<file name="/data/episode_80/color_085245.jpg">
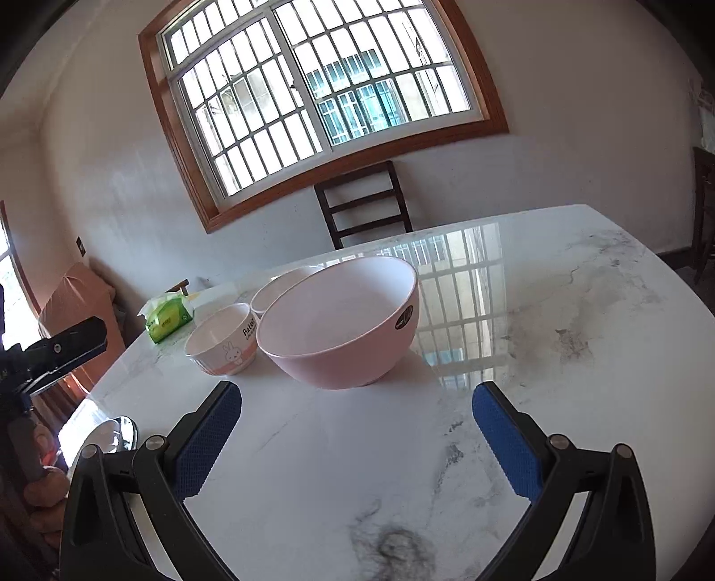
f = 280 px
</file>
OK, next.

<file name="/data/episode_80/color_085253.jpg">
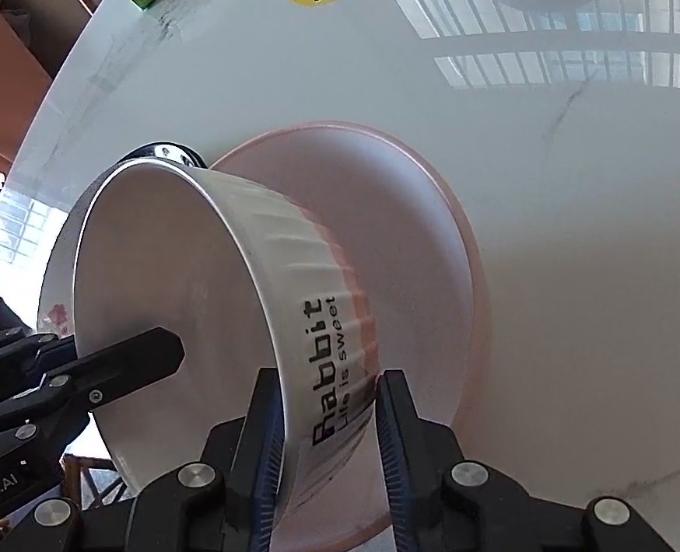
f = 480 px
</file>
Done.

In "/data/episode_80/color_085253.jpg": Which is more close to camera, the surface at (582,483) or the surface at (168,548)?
The surface at (168,548).
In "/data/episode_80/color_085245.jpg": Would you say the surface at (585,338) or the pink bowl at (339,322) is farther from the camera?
The pink bowl at (339,322).
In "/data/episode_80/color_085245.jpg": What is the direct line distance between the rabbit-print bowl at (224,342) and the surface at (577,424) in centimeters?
35.3 centimeters.
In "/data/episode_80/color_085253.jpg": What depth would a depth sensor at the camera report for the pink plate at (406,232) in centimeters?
16.1 centimeters.
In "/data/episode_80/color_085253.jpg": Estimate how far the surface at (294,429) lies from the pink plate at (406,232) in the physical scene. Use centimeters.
8.8 centimeters.
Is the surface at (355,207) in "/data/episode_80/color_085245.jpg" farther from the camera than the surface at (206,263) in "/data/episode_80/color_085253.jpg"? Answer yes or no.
Yes.
